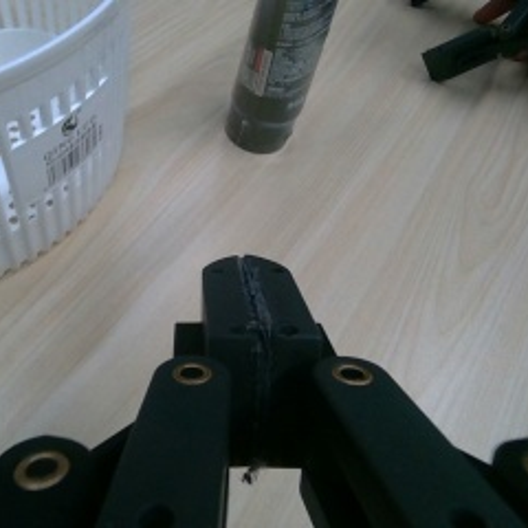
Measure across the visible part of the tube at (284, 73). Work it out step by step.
True size ≈ 3.6 cm
Edge pixels: (241, 60), (310, 81)
Apparent size = sqrt((310 - 241)^2 + (81 - 60)^2) = 72 px
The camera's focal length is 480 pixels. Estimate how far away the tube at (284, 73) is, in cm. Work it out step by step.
Distance = focal length * true size / apparent size = 480 * 3.6 / 72 = 24.0 cm
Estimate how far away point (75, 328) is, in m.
0.200
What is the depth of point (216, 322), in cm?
8.7
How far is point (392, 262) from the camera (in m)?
0.241
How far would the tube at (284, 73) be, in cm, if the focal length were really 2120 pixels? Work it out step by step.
Distance = focal length * true size / apparent size = 2120 * 3.6 / 72 = 106.0 cm
